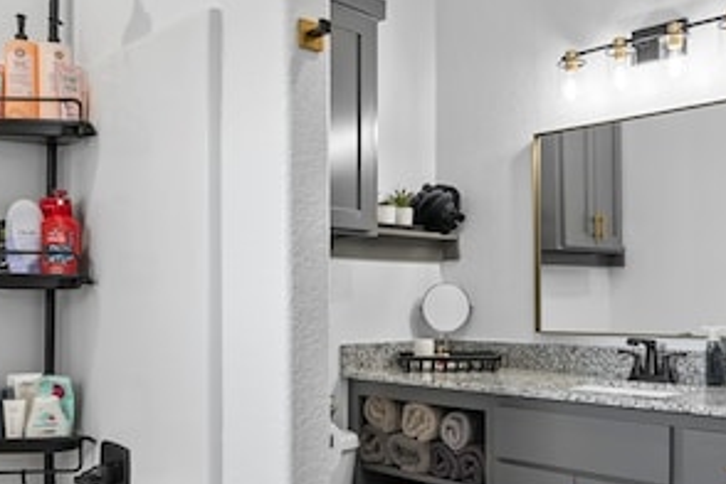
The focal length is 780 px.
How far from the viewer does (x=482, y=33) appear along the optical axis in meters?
3.33

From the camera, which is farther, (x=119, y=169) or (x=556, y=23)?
(x=556, y=23)

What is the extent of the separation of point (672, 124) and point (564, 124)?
459 mm

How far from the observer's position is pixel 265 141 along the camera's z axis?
4.37 feet

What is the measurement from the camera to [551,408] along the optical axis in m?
2.30

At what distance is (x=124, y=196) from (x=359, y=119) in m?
1.33

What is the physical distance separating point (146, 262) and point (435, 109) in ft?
7.10

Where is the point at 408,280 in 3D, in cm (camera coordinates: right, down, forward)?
(20, 17, 329)

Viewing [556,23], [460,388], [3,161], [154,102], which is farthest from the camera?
[556,23]

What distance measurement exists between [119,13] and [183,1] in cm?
29

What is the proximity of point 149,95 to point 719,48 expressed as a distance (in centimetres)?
194

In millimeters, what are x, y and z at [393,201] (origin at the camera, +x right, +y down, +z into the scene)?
(136, -162, 3191)

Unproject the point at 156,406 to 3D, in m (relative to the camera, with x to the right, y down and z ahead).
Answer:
(-0.39, 0.32, 1.53)

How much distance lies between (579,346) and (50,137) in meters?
1.94

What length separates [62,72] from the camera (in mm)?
1780

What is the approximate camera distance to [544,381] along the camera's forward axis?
2.68m

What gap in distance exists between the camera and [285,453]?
126 cm

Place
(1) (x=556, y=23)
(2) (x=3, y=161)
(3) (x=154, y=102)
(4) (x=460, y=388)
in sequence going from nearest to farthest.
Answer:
(3) (x=154, y=102)
(2) (x=3, y=161)
(4) (x=460, y=388)
(1) (x=556, y=23)

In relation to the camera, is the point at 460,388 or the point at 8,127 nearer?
the point at 8,127

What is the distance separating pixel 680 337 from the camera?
259 centimetres

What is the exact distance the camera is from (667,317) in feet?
8.64

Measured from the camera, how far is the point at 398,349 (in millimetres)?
3205

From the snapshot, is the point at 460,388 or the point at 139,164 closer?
the point at 139,164
